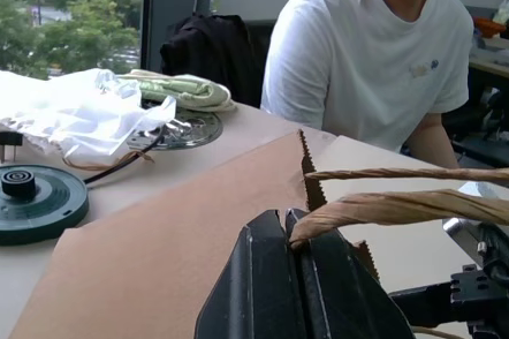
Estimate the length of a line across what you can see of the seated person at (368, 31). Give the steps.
Real size ≈ 39.3 cm
Endpoints: (278, 18), (471, 47)
Size in the image = √((471 - 278)² + (47 - 18)²) = 195 px
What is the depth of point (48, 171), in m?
0.470
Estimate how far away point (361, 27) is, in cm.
82.7
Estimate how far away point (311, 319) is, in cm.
6.4
